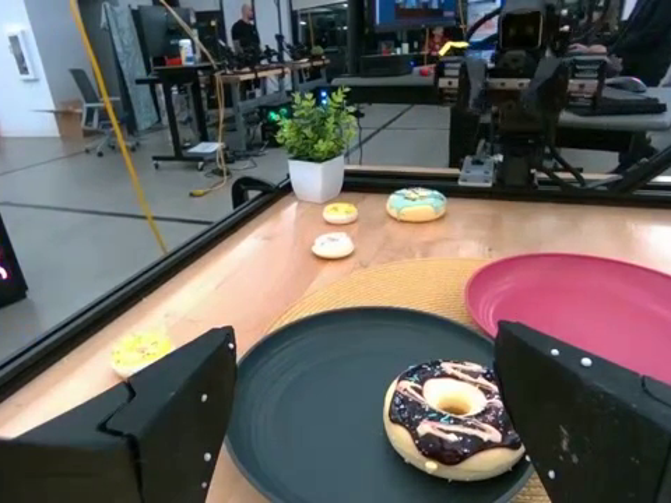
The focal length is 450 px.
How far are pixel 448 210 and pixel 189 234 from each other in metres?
2.577

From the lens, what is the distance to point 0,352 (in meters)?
1.859

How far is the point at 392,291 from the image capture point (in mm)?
456

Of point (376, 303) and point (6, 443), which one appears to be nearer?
point (6, 443)

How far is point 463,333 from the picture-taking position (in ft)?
1.125

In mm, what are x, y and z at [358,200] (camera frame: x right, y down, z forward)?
(36, -82, 733)

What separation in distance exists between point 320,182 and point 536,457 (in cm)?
63.4

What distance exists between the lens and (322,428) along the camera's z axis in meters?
0.283

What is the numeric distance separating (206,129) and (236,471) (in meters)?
4.901

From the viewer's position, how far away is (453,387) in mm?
275

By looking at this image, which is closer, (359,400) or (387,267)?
(359,400)

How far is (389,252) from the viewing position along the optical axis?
0.548 meters

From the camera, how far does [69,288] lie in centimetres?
235.9

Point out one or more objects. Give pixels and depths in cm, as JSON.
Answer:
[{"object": "teal-frosted donut", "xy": [415, 204], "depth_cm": 63.1}]

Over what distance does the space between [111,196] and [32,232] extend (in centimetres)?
73.7

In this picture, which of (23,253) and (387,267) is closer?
(387,267)

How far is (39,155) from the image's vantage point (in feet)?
16.202

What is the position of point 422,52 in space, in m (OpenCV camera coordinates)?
(0.241, -0.552, 1.265)
